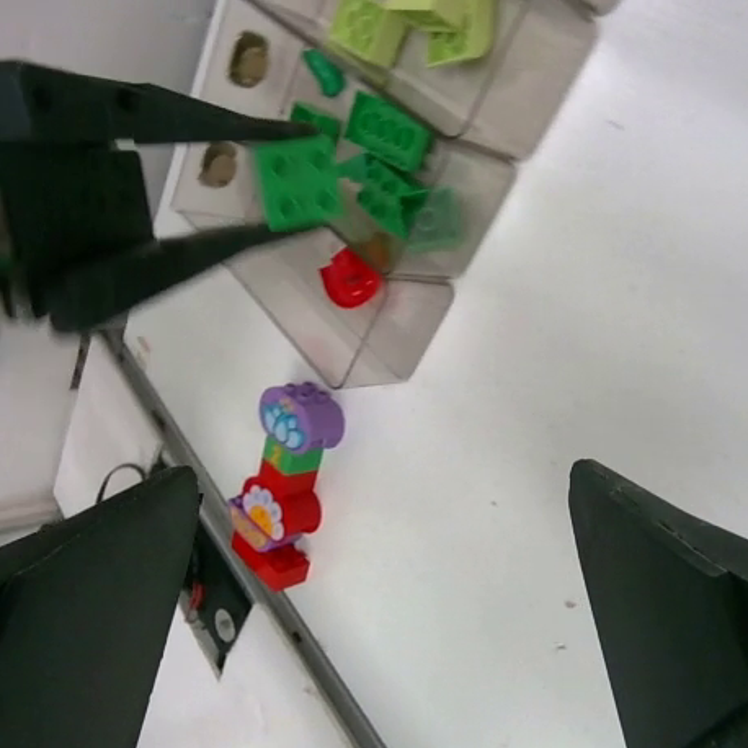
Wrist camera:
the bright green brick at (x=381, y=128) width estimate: 3.1 centimeters
